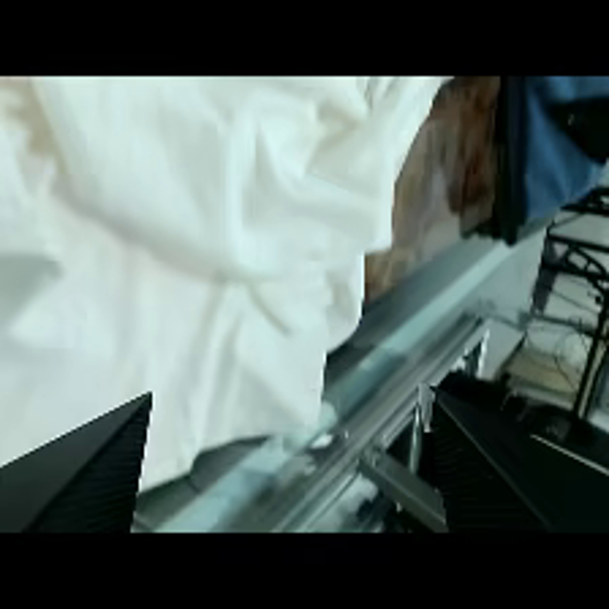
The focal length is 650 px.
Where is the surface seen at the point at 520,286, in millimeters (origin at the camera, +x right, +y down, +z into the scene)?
(379, -46, 1045)

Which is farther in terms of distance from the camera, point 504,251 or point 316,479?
point 504,251

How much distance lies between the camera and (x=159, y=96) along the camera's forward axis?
0.937 ft

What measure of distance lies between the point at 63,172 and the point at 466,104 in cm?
48.5

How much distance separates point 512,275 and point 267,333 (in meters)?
0.674

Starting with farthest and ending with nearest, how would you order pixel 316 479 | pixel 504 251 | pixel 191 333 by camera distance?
pixel 504 251 → pixel 316 479 → pixel 191 333

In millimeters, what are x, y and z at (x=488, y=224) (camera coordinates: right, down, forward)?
(248, -111, 794)

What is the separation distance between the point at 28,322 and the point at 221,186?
0.127m

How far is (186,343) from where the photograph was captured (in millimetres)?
337

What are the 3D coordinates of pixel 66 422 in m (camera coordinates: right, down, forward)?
(-0.094, 0.047, 0.282)

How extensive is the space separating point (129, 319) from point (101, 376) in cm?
2.8

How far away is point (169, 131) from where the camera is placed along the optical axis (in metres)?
0.296

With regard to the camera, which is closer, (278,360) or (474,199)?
(278,360)

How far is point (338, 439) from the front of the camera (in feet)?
1.862

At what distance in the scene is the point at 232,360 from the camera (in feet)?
1.232

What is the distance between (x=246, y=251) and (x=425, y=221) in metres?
0.311

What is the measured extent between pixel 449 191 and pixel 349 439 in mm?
272

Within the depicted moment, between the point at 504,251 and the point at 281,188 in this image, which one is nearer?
the point at 281,188

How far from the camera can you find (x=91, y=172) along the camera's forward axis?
0.264 metres

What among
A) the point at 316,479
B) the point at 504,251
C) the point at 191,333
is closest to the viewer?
the point at 191,333

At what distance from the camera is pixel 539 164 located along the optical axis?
28.08 inches

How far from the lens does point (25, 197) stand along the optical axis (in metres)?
0.240

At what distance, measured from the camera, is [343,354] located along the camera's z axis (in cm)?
54.8
